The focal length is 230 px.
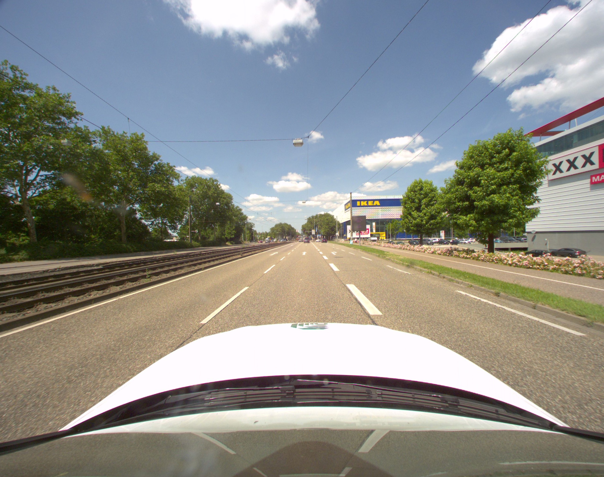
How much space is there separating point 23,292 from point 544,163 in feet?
75.6

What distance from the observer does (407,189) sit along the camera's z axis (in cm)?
2624

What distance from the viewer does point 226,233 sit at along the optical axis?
7710 centimetres

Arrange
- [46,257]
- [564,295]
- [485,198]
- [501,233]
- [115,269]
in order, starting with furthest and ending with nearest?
[46,257] > [501,233] > [485,198] > [115,269] > [564,295]

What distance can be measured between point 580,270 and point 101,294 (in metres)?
15.5

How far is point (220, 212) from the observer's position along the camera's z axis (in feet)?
216

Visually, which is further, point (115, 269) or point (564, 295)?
point (115, 269)

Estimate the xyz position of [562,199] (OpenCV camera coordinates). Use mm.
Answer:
(56194, -8158, 49491)

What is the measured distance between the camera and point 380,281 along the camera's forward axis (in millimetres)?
7766

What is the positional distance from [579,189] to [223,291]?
71.6 m

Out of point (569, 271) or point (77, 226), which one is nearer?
point (569, 271)

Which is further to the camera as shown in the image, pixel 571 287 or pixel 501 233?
pixel 501 233

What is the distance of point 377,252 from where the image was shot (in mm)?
20432

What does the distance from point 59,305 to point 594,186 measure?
2896 inches

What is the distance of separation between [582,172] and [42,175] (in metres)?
84.6

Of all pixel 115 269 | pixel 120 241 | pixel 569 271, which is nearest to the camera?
pixel 569 271

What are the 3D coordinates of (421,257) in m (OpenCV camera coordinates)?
(8.09, 1.40, 15.90)

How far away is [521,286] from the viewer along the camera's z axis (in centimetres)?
598

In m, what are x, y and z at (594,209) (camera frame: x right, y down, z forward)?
(56.13, -5.42, 43.97)

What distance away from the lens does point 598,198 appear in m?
43.4

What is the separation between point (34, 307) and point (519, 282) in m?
13.0

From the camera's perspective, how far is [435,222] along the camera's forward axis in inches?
962

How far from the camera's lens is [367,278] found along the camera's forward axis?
8283mm
